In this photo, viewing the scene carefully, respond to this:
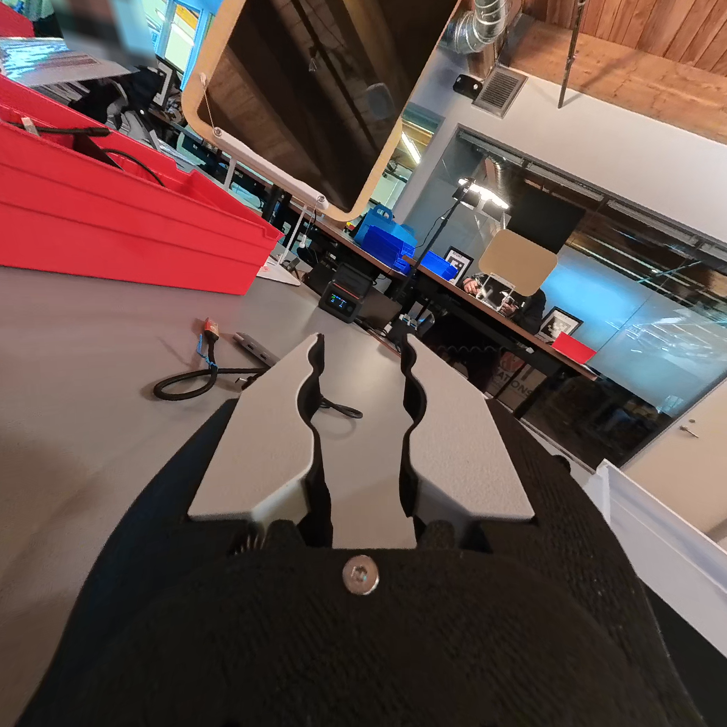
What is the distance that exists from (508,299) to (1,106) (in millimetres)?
1826

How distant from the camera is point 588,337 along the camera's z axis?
10.946 feet

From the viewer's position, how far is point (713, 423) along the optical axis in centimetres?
296.1

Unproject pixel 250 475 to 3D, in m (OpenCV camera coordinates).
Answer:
(-0.027, 0.026, 0.071)

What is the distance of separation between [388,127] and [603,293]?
12.032 ft

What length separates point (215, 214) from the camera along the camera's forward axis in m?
0.316

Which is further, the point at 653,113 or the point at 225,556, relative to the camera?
the point at 653,113

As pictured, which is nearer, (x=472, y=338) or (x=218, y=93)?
(x=218, y=93)

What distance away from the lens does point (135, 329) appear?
0.255m

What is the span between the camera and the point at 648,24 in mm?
2561

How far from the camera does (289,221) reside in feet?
7.598

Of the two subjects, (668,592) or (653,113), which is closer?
(668,592)

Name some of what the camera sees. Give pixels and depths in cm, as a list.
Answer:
- screen (342,303): 57.8 cm
- white bin (649,531): 27.7 cm
- red bin (118,220): 26.1 cm
- hub (255,350): 31.1 cm

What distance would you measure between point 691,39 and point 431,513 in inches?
175.65

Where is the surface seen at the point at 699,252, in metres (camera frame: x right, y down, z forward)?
(3.205, -1.061, 2.912)

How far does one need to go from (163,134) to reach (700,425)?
634.7 cm

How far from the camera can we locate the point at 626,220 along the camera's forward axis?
10.215ft

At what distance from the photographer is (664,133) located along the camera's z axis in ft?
9.296
